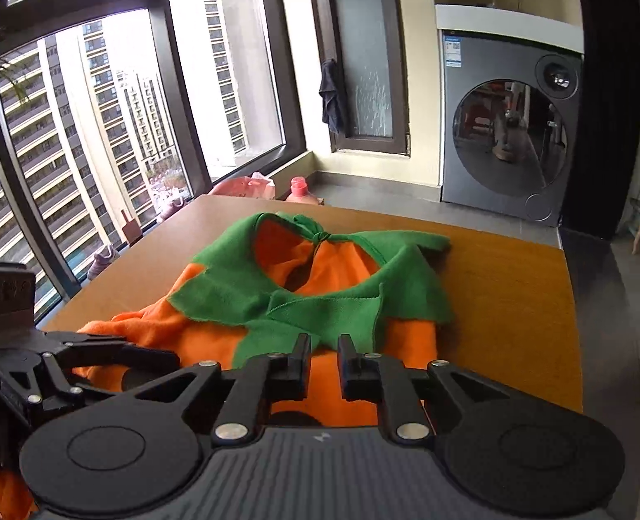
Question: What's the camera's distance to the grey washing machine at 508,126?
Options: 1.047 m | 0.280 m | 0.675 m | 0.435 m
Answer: 1.047 m

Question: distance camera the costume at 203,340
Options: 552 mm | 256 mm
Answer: 256 mm

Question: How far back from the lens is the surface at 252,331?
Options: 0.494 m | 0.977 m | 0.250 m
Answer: 0.250 m

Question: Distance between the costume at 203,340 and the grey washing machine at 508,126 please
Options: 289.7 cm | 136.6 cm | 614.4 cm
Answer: 136.6 cm

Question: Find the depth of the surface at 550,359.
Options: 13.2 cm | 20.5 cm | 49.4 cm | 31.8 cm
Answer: 20.5 cm

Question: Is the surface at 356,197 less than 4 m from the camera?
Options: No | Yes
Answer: Yes

